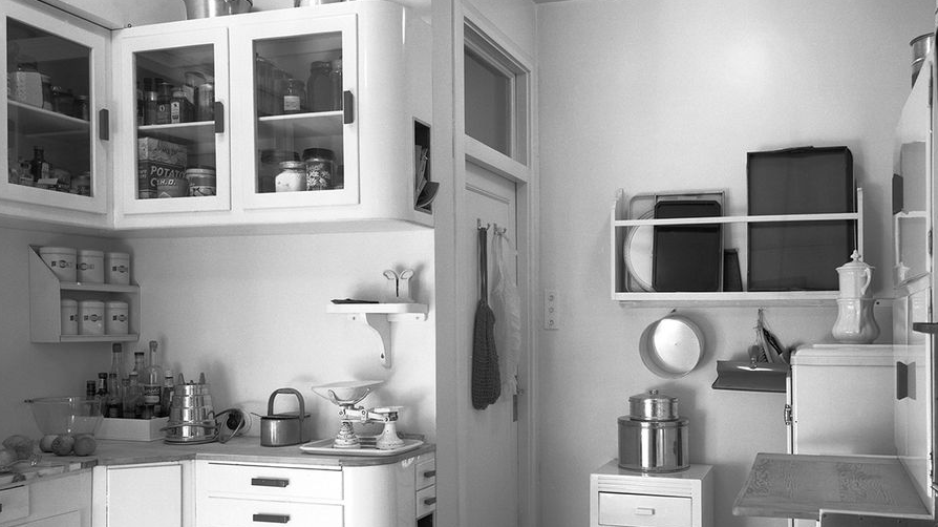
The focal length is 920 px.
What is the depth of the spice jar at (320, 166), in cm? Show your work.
Edge pixels: (318, 147), (318, 190)
Physical size ≈ 13.4 cm
Size in pixels = 190 − 147 = 43 px
Depth = focal length × physical size / size in pixels = 920 × 13.4 / 43 = 286.7 cm
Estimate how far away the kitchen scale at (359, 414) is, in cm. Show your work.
Edge pixels: (302, 445), (422, 445)
Physical size ≈ 38.4 cm
Size in pixels = 422 − 302 = 120 px
Depth = focal length × physical size / size in pixels = 920 × 38.4 / 120 = 294.4 cm
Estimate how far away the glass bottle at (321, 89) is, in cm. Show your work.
Edge pixels: (322, 60), (325, 111)
Physical size ≈ 16.0 cm
Size in pixels = √((325 − 322)² + (111 − 60)²) = 51 px
Depth = focal length × physical size / size in pixels = 920 × 16.0 / 51 = 288.6 cm
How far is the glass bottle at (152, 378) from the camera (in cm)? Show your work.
Edge pixels: (149, 340), (156, 416)
Physical size ≈ 27.2 cm
Size in pixels = √((156 − 149)² + (416 − 340)²) = 76 px
Depth = focal length × physical size / size in pixels = 920 × 27.2 / 76 = 329.3 cm
